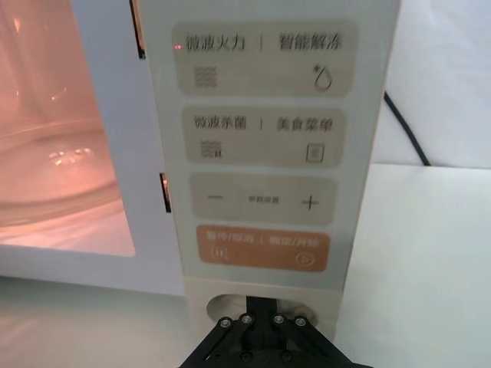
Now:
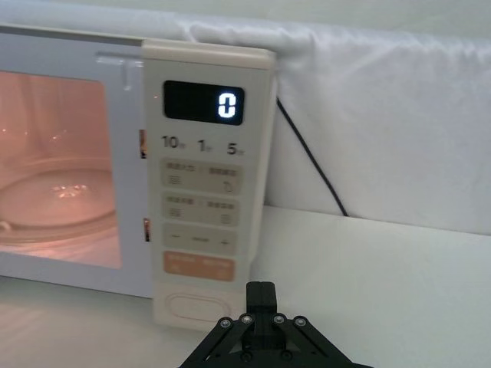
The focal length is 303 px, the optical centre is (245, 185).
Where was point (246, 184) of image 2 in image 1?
[364, 66]
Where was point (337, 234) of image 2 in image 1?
[425, 188]
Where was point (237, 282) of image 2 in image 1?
[332, 272]
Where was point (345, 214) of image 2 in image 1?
[426, 163]
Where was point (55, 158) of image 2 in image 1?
[56, 122]
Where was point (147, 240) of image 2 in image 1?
[168, 210]
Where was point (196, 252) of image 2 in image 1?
[257, 224]
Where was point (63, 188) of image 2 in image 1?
[61, 153]
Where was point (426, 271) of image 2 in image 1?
out of view
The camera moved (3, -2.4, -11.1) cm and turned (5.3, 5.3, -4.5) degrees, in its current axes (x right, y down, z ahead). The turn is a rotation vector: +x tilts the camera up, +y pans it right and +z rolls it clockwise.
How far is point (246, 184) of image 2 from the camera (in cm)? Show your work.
Same point in image 1: (364, 66)
Lens distortion: small
Corrected for the turn = (364, 66) rotated by (-5.3, -5.3, 4.5) degrees = (337, 108)
Parallax in x = 337 - 246 = 91 px
Pixels from centre = 337 - 245 = 92 px
Depth = (focal length · move right - pixels from centre · move ahead) / parallax = (303 · 3 - 92 · (-11.1)) / 91 = (909 - (-1021.2)) / 91 = 1930.2 / 91 = 21.2 cm
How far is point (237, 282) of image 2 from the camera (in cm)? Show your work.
Same point in image 1: (332, 272)
Lens distortion: small
Corrected for the turn = (332, 272) rotated by (-5.3, -5.3, 4.5) degrees = (296, 307)
Parallax in x = 296 - 237 = 59 px
Pixels from centre = 296 - 245 = 51 px
Depth = (focal length · move right - pixels from centre · move ahead) / parallax = (303 · 3 - 51 · (-11.1)) / 59 = (909 - (-566.1)) / 59 = 1475.1 / 59 = 25.0 cm
